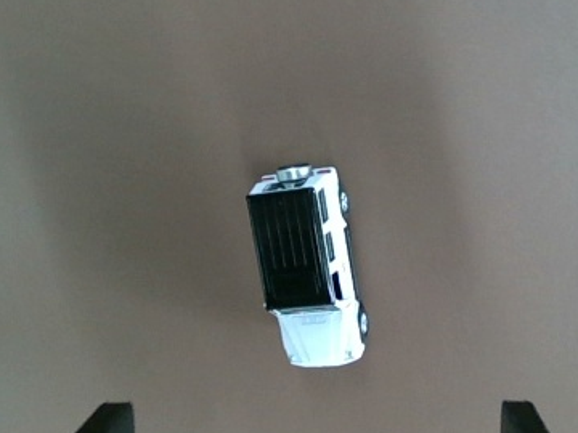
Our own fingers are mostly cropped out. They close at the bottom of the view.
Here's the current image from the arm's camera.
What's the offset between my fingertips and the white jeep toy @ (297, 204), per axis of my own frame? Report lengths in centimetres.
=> 2.4 left, 3.1 up, 19.3 forward
